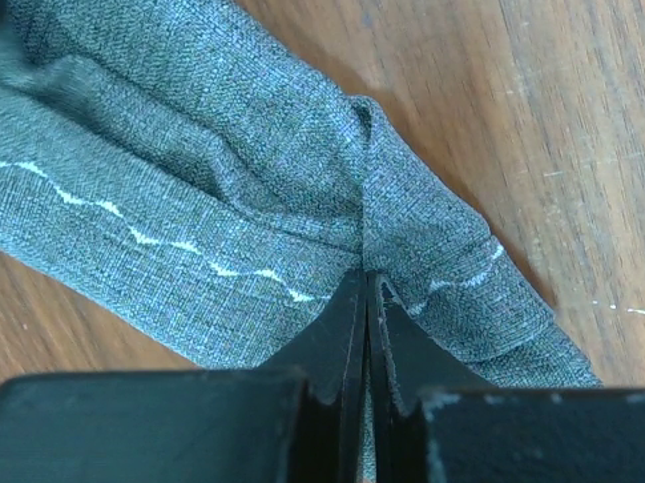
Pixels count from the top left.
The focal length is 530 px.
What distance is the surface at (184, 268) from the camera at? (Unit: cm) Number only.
14.6
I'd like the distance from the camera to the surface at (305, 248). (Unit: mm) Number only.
141
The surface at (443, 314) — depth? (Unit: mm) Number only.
142
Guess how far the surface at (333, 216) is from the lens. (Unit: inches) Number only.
5.5
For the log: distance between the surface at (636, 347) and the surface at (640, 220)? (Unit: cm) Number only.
4.1
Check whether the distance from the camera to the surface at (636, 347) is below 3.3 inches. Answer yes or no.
No
